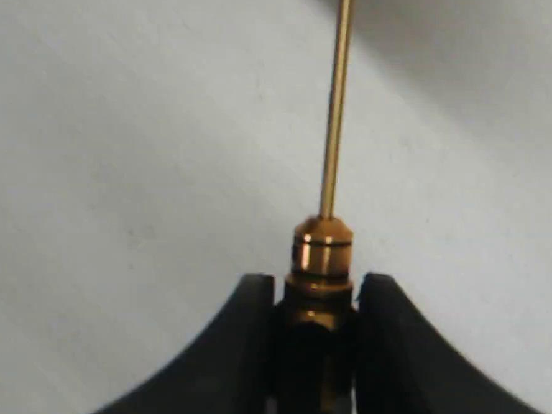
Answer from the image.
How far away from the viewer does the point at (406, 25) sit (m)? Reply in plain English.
Relative to the camera, the point at (406, 25) sits at a depth of 0.262 m.

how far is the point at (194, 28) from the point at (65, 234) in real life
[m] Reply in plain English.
As the crow flies, the point at (65, 234) to the point at (194, 28) is 0.117 m.

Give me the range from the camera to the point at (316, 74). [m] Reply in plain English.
The depth of the point at (316, 74) is 0.265 m.

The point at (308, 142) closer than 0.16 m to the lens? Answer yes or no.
no

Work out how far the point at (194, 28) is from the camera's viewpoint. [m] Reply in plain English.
Seen from the camera, the point at (194, 28) lies at a depth of 0.273 m.

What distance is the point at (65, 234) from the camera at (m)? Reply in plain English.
The range from the camera to the point at (65, 234) is 0.274 m.

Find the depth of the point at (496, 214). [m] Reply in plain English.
Seen from the camera, the point at (496, 214) lies at a depth of 0.253 m.

